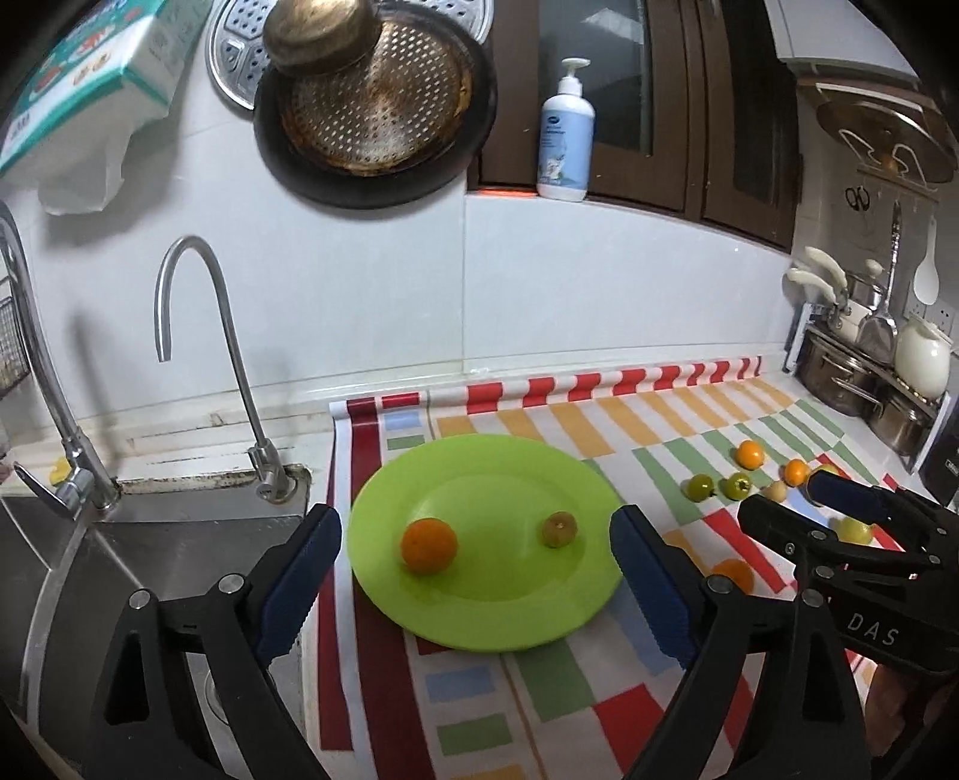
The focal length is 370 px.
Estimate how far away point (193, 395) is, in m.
0.349
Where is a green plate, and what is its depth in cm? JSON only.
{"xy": [507, 591], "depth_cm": 23.8}
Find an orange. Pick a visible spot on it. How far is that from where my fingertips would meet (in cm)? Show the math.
Where the fingertips would meet: pixel (474, 504), depth ≈ 13.1 cm
Orange: pixel (427, 545), depth ≈ 23.6 cm
Forward = object depth − fingertip depth = 23.6 − 13.1 = 10.5 cm
Right of the fingertips ≈ -3.2 cm
Down from the fingertips ≈ 5.8 cm
Straight-line distance = √(forward² + right² + down²) = √(10.5² + (-3.2)² + 5.8²) = 12.4 cm
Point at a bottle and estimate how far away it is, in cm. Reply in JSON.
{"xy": [564, 134], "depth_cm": 31.5}
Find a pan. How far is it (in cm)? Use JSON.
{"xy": [381, 131], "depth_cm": 23.8}
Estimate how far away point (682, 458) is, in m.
0.369
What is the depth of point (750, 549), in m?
0.251
